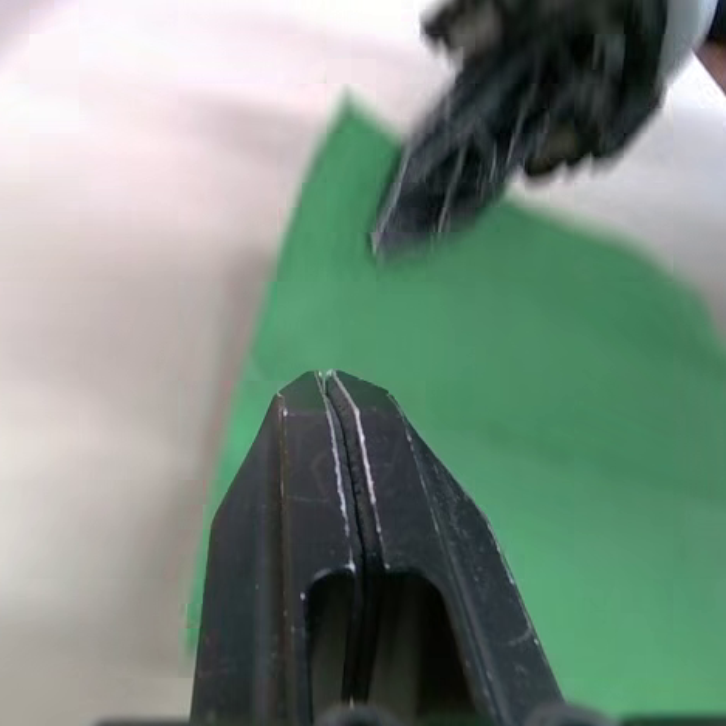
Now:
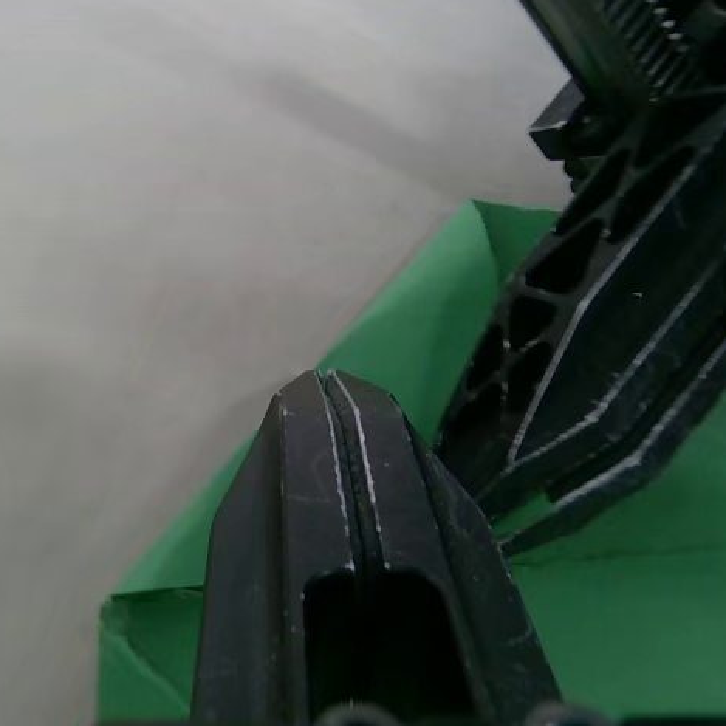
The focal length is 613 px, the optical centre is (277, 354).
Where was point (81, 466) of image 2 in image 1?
[217, 432]
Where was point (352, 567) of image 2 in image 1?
on the gripper
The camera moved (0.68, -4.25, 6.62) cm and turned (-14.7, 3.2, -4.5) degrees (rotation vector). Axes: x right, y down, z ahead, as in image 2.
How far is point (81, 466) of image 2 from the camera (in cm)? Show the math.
Match in image 1: (217, 432)
Lens distortion: small
Corrected for the turn = (217, 432) rotated by (14.7, -3.2, 4.5) degrees = (182, 268)
Parallax in y = 268 - 466 = -198 px
Pixels from centre = 268 - 354 = -86 px
Depth = (focal length * move down - pixels from centre * move ahead) / parallax = (613 * (-4.25) - (-86) * 6.62) / (-198) = (-2605.25 - (-569.32)) / (-198) = -2035.93 / (-198) = 10.3 cm
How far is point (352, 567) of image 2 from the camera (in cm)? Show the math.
Match in image 1: it moves with the camera, so can't triangulate
Depth: about 5.7 cm
